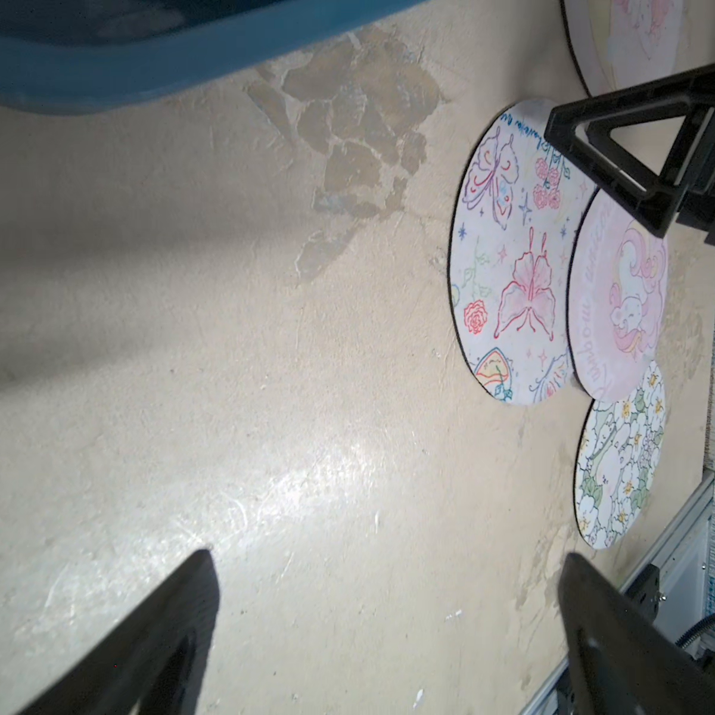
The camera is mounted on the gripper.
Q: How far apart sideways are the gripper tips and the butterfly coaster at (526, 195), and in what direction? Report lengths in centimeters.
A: 7.4 cm right.
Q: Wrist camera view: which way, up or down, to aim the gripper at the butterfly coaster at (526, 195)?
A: Up.
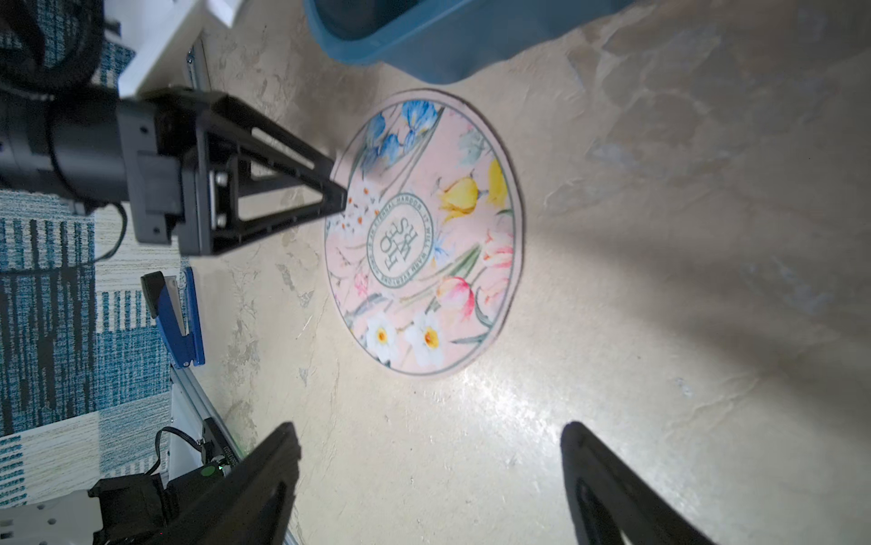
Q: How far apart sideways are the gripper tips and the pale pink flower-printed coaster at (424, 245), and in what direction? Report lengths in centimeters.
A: 0.5 cm left.
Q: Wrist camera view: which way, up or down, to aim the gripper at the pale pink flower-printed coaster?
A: Up.
